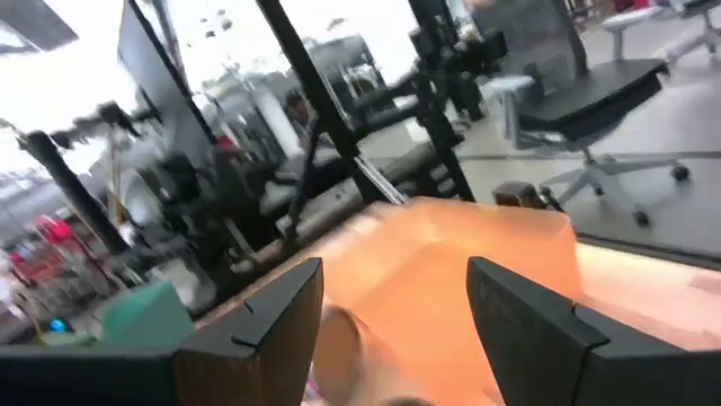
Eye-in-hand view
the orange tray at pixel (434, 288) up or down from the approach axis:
down
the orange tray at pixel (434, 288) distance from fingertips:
32.6 cm
